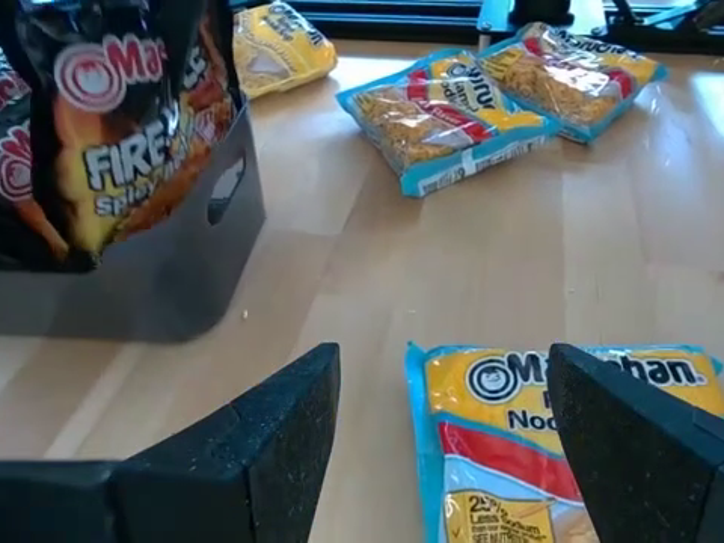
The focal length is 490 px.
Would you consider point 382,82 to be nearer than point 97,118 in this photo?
No

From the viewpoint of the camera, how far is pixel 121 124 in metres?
0.213

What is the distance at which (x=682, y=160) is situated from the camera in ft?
1.140

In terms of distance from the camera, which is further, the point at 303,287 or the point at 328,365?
the point at 303,287

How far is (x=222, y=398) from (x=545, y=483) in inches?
6.13

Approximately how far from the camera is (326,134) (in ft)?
1.358

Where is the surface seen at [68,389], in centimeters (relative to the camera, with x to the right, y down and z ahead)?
(-15.1, 6.1, 26.1)

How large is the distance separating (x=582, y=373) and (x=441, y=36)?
1.677 feet

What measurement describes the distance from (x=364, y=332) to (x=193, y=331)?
0.301 ft

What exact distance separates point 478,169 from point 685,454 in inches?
12.15

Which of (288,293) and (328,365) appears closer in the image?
(328,365)

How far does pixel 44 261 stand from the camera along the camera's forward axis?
24.5cm

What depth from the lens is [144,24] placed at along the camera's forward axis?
208 mm

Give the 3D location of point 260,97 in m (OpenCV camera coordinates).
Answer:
(-0.096, -0.165, 0.472)

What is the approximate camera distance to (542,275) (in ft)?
0.930

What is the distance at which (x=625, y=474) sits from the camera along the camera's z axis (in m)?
0.073

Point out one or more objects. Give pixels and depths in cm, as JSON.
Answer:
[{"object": "yellow packet", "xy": [513, 414], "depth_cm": 19.8}]

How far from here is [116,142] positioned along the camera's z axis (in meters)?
0.216
